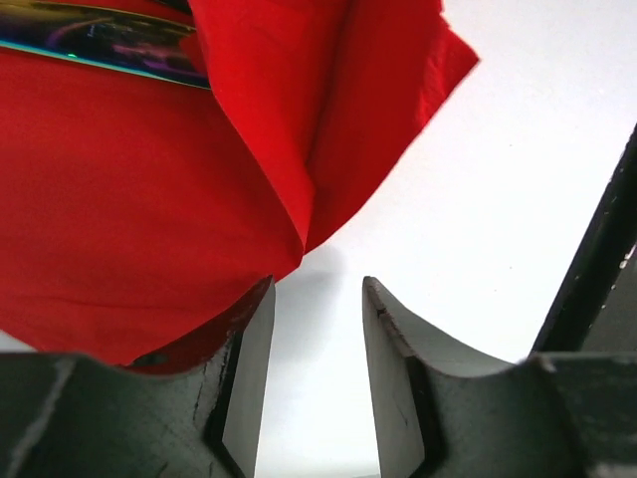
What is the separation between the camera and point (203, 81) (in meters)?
0.128

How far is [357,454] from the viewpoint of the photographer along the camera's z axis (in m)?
0.219

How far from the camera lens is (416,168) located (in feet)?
0.551

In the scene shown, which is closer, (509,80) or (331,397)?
(509,80)

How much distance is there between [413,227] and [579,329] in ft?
0.495

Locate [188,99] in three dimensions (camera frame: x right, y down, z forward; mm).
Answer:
(-45, -48, 130)

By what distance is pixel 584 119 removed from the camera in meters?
0.188

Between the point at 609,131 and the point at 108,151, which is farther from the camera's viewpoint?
the point at 609,131

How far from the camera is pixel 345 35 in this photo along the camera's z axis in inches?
5.14

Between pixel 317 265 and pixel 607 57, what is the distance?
0.166m

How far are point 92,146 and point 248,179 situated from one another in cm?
5.2

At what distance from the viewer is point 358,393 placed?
0.203 m

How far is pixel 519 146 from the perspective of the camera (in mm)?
181

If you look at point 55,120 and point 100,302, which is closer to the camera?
point 55,120

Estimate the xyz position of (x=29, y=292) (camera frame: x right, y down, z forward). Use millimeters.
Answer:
(-103, 18, 135)

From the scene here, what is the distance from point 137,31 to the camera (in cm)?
11.8

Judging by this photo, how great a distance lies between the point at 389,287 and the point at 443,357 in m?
0.108
